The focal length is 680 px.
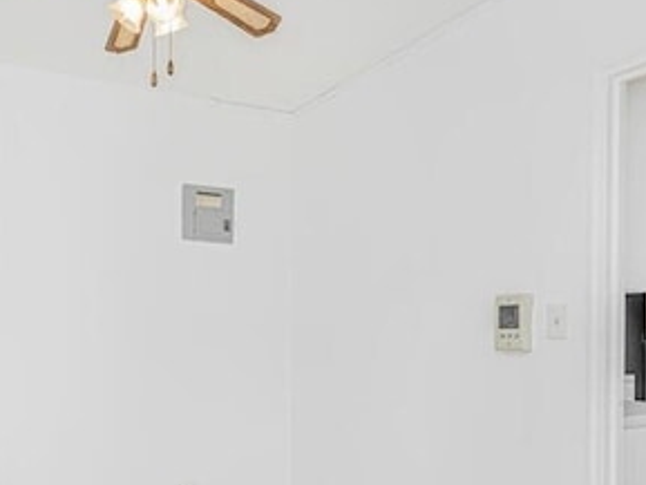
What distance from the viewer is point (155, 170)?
358 cm

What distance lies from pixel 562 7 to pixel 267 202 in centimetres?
181

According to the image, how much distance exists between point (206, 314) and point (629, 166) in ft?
6.76

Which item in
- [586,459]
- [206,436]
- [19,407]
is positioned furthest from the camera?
[206,436]

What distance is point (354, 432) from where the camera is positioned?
346 cm

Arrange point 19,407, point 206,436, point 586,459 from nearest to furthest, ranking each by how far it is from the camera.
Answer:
point 586,459
point 19,407
point 206,436

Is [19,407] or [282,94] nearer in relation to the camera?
[19,407]

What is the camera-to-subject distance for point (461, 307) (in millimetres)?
2965

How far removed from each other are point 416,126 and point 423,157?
0.15m

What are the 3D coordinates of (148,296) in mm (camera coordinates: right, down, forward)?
(-925, 282, 3478)

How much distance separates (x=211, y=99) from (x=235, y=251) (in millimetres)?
841

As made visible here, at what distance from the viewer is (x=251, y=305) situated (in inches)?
152

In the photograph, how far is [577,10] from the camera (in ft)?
8.63

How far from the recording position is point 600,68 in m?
2.53

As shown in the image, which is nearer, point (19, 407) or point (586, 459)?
point (586, 459)

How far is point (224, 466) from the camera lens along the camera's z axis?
11.9ft

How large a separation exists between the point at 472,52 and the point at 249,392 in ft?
6.67

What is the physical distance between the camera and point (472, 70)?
9.90ft

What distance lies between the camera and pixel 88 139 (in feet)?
11.1

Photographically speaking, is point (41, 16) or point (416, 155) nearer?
point (41, 16)

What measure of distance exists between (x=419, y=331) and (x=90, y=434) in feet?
5.51

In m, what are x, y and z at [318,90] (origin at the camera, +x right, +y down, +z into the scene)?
(-0.05, -0.79, 3.79)

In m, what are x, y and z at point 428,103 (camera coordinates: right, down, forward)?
(0.43, -0.59, 3.22)
